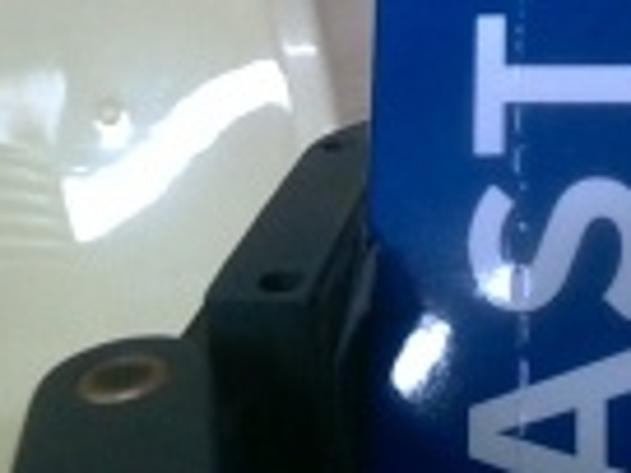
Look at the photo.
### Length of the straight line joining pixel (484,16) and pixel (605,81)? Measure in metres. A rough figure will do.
~0.01 metres

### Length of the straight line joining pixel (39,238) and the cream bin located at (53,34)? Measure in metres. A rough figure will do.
~0.07 metres

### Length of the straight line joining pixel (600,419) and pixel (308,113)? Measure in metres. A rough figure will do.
~0.14 metres

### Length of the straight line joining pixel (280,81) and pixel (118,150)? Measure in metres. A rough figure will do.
~0.06 metres

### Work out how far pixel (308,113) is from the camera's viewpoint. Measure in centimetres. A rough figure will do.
~21 centimetres

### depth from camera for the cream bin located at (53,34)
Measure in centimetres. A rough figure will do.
~36 centimetres

